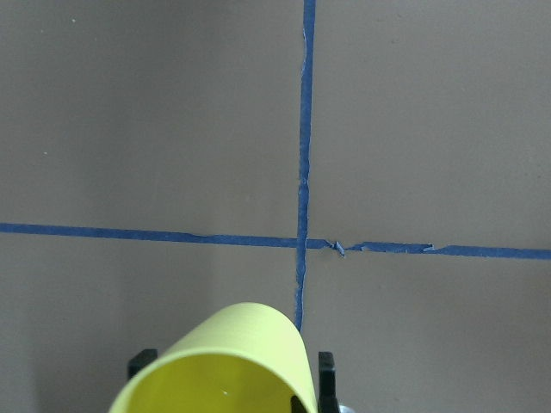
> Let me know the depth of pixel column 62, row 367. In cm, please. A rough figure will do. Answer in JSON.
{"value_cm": 44}
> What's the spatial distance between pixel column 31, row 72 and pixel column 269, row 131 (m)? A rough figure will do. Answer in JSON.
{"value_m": 0.23}
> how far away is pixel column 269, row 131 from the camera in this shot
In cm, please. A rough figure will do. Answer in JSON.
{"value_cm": 37}
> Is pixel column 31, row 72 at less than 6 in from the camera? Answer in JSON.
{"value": false}
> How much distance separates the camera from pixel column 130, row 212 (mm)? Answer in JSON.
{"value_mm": 398}
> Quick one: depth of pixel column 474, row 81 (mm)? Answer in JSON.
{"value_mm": 352}
